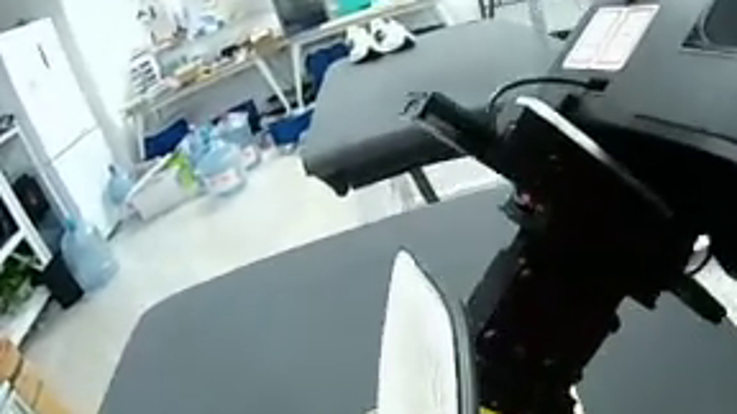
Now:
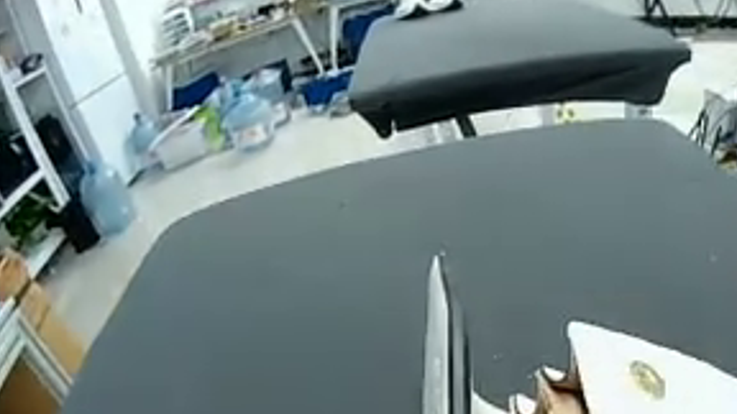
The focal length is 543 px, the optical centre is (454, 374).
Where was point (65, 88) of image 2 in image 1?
[38, 146]
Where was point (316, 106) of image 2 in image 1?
[285, 145]
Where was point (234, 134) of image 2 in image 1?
[207, 180]
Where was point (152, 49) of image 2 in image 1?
[121, 100]
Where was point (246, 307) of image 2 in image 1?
[221, 400]
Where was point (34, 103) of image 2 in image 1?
[9, 164]
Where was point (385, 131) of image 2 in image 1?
[342, 190]
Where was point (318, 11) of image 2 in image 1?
[280, 49]
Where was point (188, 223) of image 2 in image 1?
[167, 307]
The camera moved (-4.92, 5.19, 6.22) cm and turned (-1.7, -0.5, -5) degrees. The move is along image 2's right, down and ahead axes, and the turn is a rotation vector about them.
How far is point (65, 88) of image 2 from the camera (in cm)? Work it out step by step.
Same point in image 1: (38, 146)
Lens distortion: too large to triangulate
Estimated depth ≈ 255.7 cm
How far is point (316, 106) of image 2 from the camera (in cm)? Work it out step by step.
Same point in image 1: (285, 145)
Lens distortion: too large to triangulate
Estimated depth ≈ 363.0 cm
